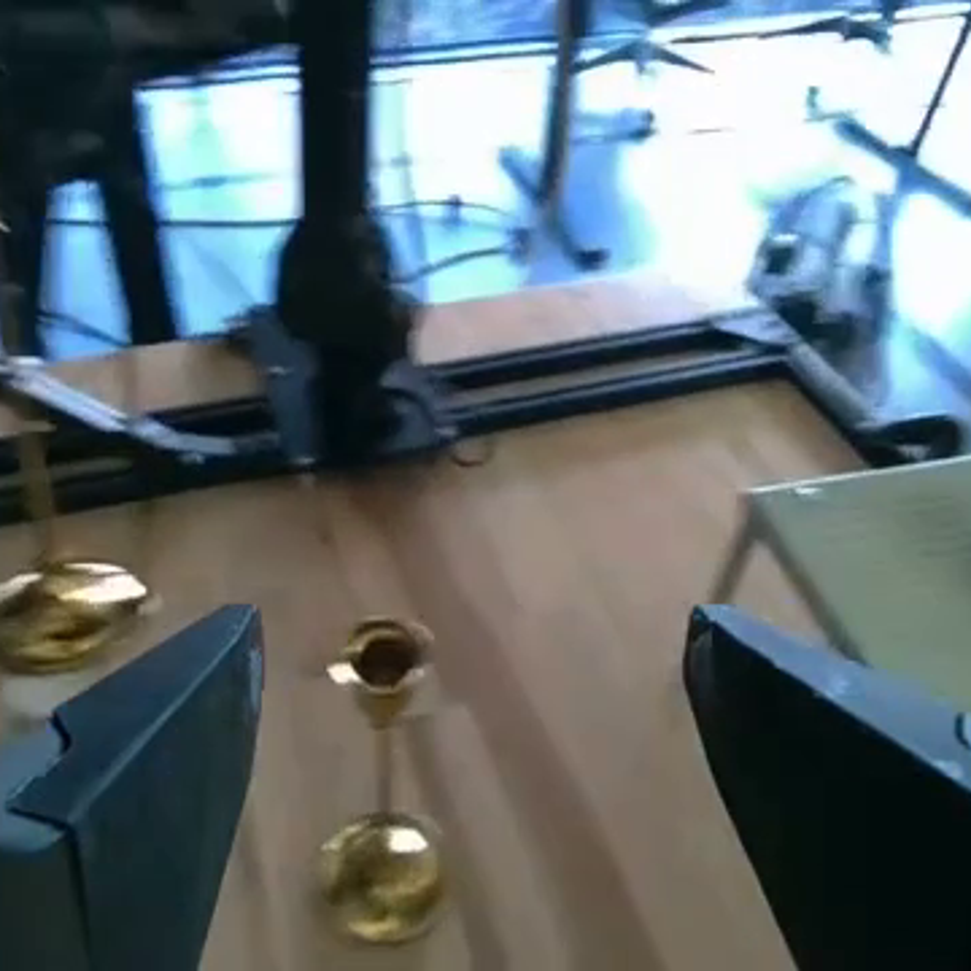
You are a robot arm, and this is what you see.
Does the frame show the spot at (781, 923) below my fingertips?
yes

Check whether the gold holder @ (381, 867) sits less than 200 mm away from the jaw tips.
no

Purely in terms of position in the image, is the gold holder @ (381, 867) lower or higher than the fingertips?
lower

